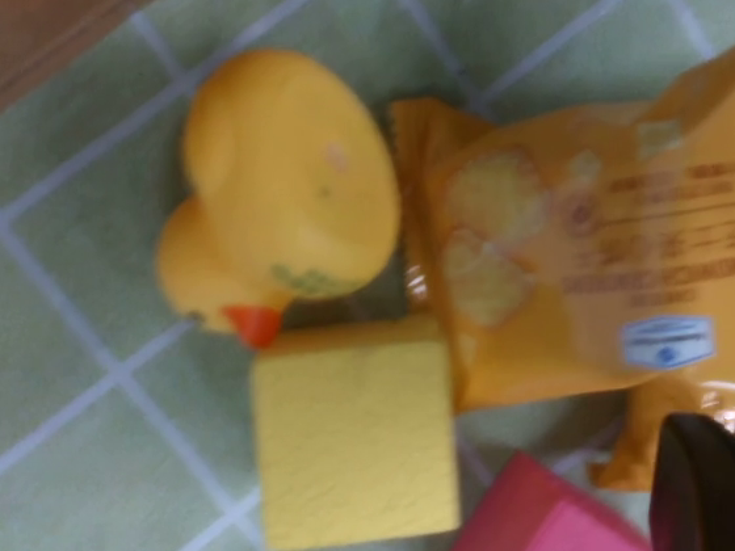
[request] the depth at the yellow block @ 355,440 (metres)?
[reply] 0.151 metres
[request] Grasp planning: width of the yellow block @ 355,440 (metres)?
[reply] 0.037 metres
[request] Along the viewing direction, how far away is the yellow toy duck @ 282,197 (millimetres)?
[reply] 142 millimetres
